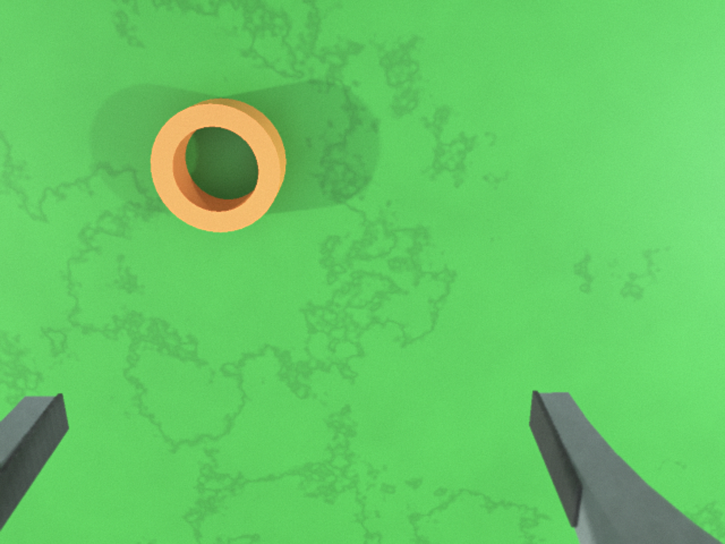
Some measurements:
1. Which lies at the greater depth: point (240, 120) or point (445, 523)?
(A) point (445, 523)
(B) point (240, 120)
(A) point (445, 523)
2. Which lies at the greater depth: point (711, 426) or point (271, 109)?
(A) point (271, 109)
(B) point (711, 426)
(B) point (711, 426)
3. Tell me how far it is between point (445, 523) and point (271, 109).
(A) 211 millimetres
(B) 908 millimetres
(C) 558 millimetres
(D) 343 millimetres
(A) 211 millimetres
